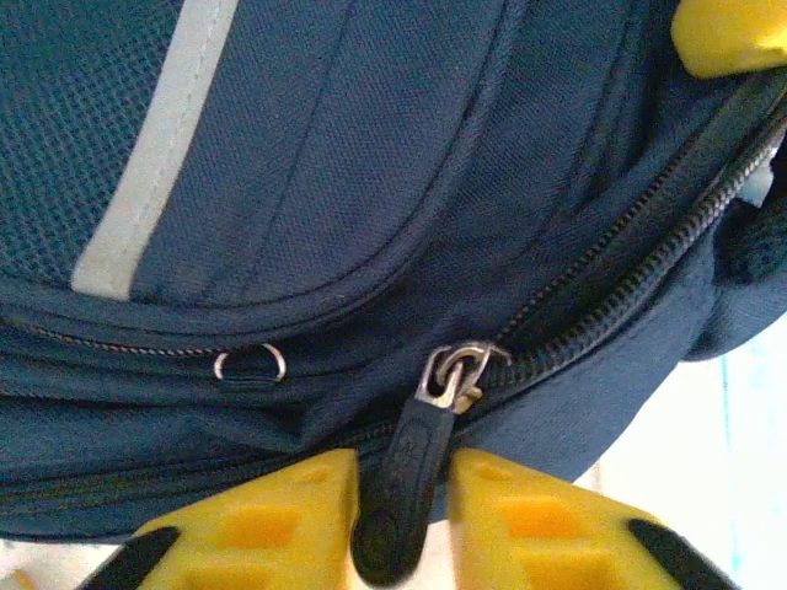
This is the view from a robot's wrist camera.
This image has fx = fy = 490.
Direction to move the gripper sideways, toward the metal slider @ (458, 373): right.
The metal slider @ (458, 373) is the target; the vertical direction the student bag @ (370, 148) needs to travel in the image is down.
